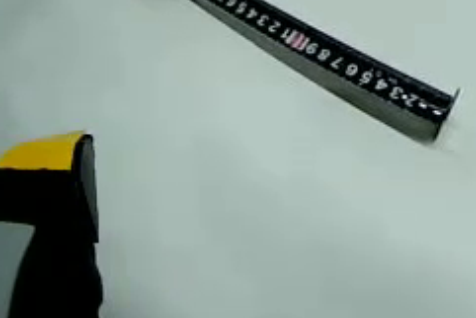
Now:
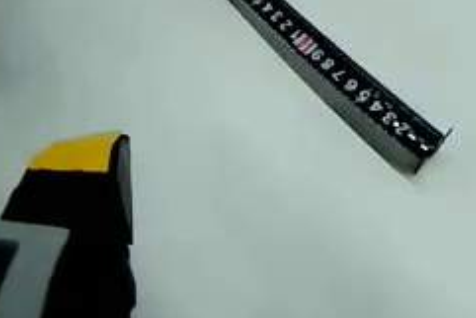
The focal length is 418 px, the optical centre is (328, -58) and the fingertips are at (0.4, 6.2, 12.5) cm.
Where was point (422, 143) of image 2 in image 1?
[434, 109]
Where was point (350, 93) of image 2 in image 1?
[353, 77]
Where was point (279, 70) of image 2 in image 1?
[275, 69]
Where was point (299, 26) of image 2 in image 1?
[287, 25]
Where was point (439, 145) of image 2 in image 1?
[450, 107]
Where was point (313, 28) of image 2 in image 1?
[302, 24]
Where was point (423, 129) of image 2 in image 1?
[431, 95]
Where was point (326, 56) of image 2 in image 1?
[321, 47]
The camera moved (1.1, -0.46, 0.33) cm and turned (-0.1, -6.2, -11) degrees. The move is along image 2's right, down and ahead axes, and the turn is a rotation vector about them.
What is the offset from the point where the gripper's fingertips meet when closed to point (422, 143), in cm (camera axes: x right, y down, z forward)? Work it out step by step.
In image 1: (434, 109)
Lens distortion: too large to triangulate
Estimated depth ≈ 19.7 cm
Right of the camera ≈ 4.9 cm
Down from the camera ≈ 10.5 cm
From the fingertips = (right, down, depth) − fingertips = (4.9, 10.5, 19.7) − (0.4, 6.2, 12.5) = (4.5, 4.3, 7.2) cm
Would the fingertips close on that exact spot? no
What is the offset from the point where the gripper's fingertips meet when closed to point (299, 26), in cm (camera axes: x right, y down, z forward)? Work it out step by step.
In image 1: (287, 25)
Lens distortion: small
Corrected for the turn = (287, 25) rotated by (0.1, 6.2, 11) degrees = (317, 19)
Disparity in x = 317 − 299 = 18 px
Pixels from centre = 317 − 328 = -11 px
Depth = (focal length × move right − pixels from centre × move ahead) ÷ disparity = (418 × 1.1 − (-11) × 0.33) ÷ 18 = (459.8 − (-3.63)) ÷ 18 = 463.43 ÷ 18 = 25.7 cm
Right of the camera = (x − centre x) × depth ÷ focal length = (299 − 328) × 25.7 ÷ 418 = -1.8 cm
Down from the camera = (y − centre y) × depth ÷ focal length = (26 − (-58)) × 25.7 ÷ 418 = 5.2 cm
From the fingertips = (right, down, depth) − fingertips = (-1.8, 5.2, 25.7) − (0.4, 6.2, 12.5) = (-2.2, -1.0, 13.2) cm
Would the fingertips close on that exact spot? no
